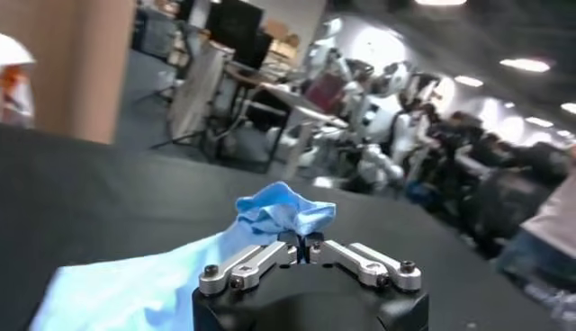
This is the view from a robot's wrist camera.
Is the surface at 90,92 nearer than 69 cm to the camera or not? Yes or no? No
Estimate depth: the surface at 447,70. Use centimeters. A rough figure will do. Maybe 538 cm.
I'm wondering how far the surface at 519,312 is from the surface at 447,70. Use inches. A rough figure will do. Just about 227 in.
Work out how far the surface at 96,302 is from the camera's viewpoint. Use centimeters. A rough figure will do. The depth is 26 cm.
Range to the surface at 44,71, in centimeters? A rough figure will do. About 145 cm.
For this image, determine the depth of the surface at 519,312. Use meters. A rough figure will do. I'd estimate 0.58 m.
